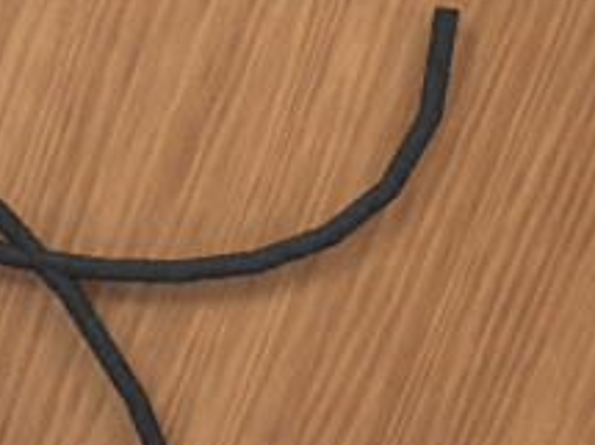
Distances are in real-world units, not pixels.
<question>dist the point at <330, 388> to the point at <178, 42>? Answer in a sentence.</question>
<answer>Measured in 3D, the distance from the point at <330, 388> to the point at <178, 42> is 9.0 centimetres.</answer>
<question>How far is the point at <20, 156> from me, looking through this camera? Answer in a sentence.</question>
<answer>The z-distance from the camera to the point at <20, 156> is 20.7 centimetres.</answer>
<question>Report the depth value at the point at <308, 377>. Tell me briefly.</question>
<answer>The scene depth at the point at <308, 377> is 22.3 centimetres.</answer>
<question>What's the z-distance of the point at <178, 42> from the camera? Answer in a sentence.</question>
<answer>The photo places the point at <178, 42> at a depth of 20.9 centimetres.</answer>
